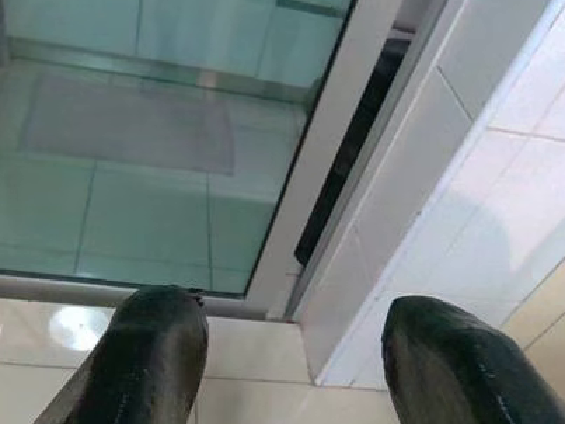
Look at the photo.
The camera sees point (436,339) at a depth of 0.081 meters.
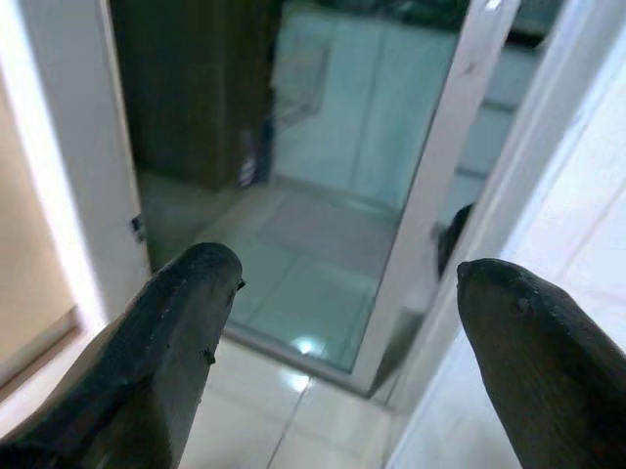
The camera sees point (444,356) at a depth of 0.593 meters.
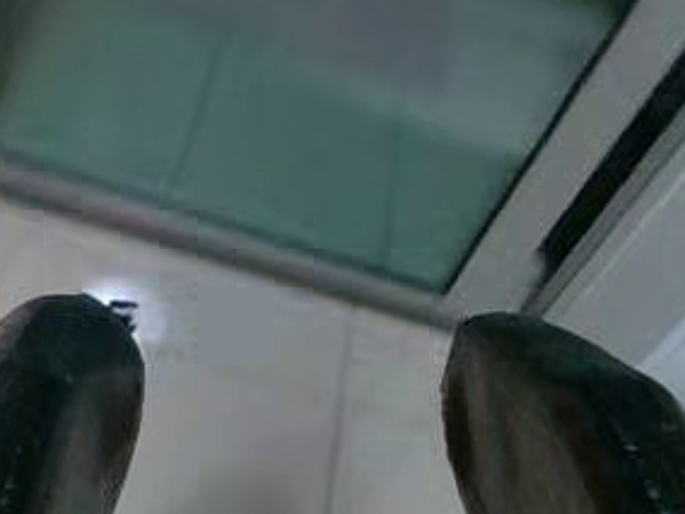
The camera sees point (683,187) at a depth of 0.917 meters.
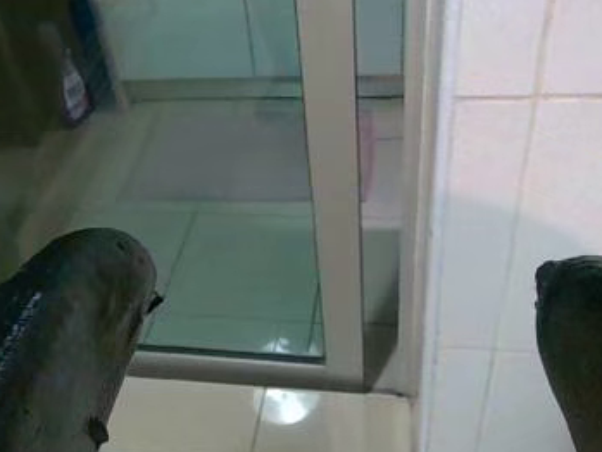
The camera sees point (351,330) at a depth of 0.940 meters.
